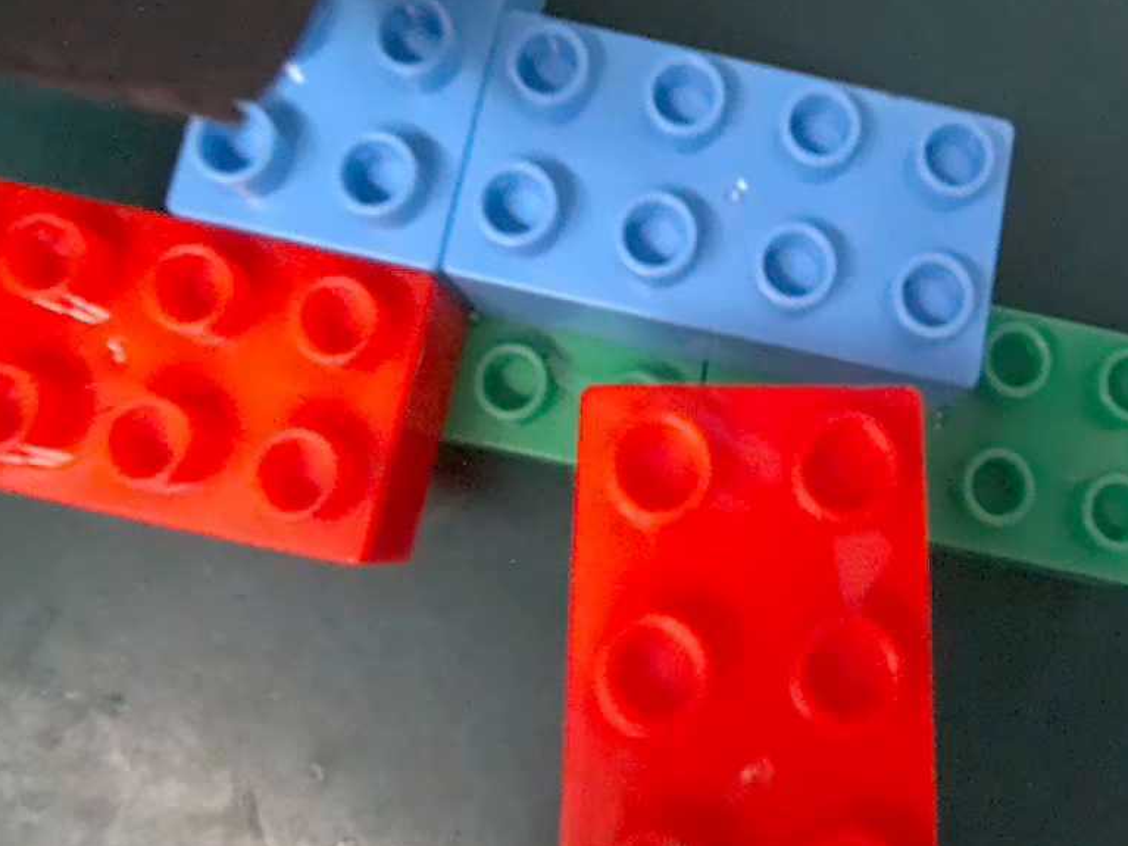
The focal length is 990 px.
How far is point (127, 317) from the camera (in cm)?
11.9
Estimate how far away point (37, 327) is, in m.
0.119
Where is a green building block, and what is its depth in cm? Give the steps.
Pixel: (1044, 452)
Endpoints: (1027, 563), (1080, 325)
Size in pixels = √((1080 - 1027)² + (563 - 325)²) = 244 px
Actual size ≈ 3.2 cm
Distance from the camera = focal length · actual size / size in pixels = 990 · 3.2 / 244 = 13.0 cm
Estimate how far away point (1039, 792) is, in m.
0.152
